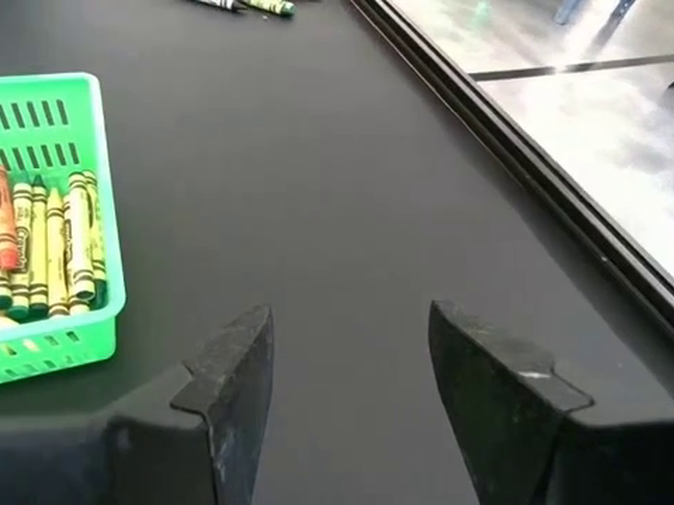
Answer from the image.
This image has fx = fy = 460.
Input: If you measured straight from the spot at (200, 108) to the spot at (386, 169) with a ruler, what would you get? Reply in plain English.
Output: Roughly 14.0 cm.
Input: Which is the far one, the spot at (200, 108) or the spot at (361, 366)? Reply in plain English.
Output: Farther: the spot at (200, 108)
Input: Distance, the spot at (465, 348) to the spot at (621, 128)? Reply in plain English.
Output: Close to 244.4 cm.
